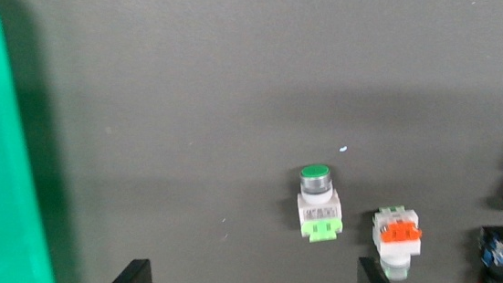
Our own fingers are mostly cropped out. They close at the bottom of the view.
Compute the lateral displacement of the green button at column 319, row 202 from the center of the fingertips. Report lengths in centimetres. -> Around 4.5cm right.
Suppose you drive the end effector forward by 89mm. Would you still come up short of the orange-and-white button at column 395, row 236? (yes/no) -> Yes.
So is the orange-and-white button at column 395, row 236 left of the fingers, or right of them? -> Right.
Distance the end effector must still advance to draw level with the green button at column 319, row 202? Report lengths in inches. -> That'd be 5.5in.
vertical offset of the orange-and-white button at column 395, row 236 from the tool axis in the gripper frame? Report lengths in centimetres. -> Move 2.9cm down.
